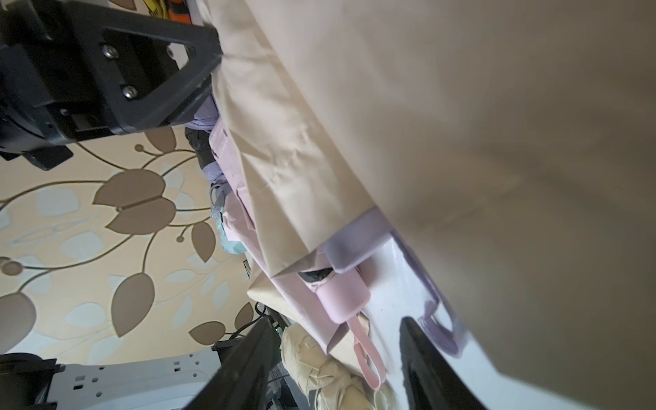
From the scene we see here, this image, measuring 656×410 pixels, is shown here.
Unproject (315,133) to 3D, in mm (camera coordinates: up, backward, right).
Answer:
(23, -85, -7)

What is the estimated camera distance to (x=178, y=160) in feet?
1.995

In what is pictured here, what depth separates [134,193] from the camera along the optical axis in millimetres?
567

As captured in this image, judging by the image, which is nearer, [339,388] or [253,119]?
[253,119]

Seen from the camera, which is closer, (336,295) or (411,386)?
(411,386)

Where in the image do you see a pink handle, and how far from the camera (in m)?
[341, 298], 0.137 m

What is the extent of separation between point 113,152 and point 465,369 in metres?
0.734

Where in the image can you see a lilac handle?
(358, 243)

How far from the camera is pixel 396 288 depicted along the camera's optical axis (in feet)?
0.427

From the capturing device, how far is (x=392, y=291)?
0.134m

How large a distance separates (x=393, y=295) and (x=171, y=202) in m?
0.675

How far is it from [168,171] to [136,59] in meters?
0.533

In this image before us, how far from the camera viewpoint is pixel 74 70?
141mm

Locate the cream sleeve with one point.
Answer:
(290,142)

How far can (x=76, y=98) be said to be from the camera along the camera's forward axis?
0.468 ft

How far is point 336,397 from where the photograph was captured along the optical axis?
206 millimetres

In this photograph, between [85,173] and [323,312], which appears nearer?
[323,312]

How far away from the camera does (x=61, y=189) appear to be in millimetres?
493

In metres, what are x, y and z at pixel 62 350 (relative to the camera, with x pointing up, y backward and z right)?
(-0.330, -0.543, -0.640)

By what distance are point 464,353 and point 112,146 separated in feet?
2.407
